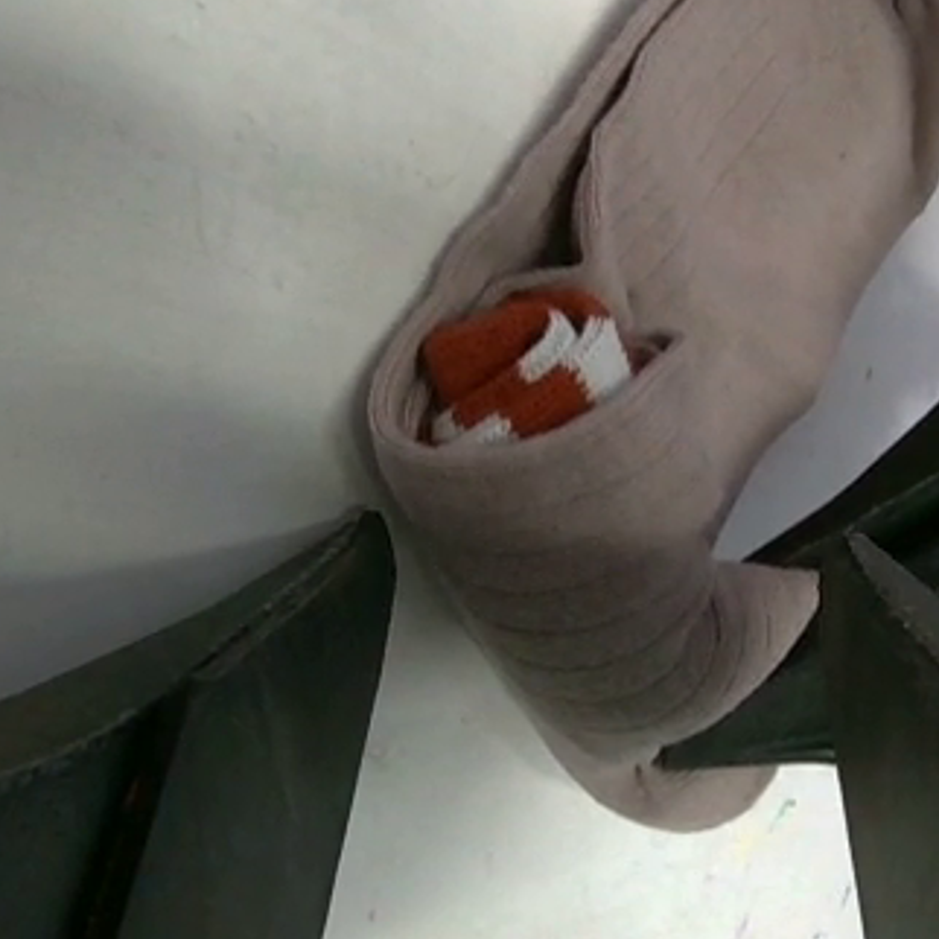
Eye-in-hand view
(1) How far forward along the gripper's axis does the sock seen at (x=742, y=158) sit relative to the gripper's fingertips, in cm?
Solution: About 7.3 cm.
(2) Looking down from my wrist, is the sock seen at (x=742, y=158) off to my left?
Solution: Nope.
